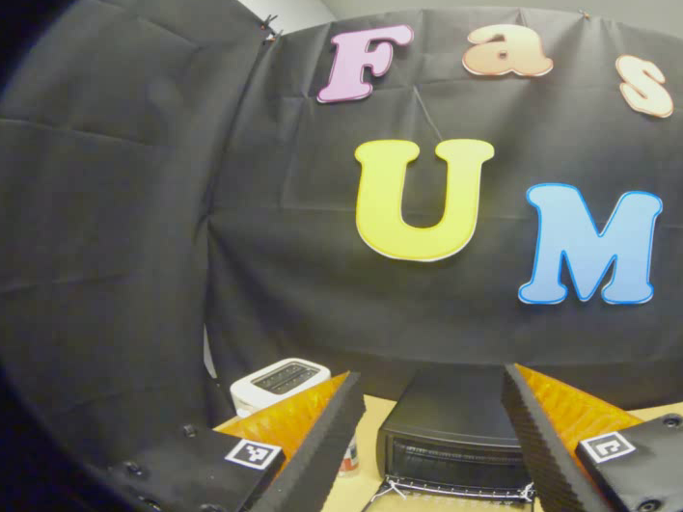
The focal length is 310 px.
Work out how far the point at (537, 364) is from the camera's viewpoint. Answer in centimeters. 59.8
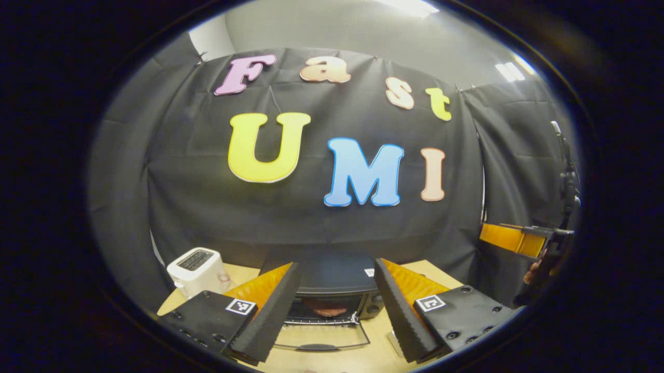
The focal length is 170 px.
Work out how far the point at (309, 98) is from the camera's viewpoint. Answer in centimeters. 62.2
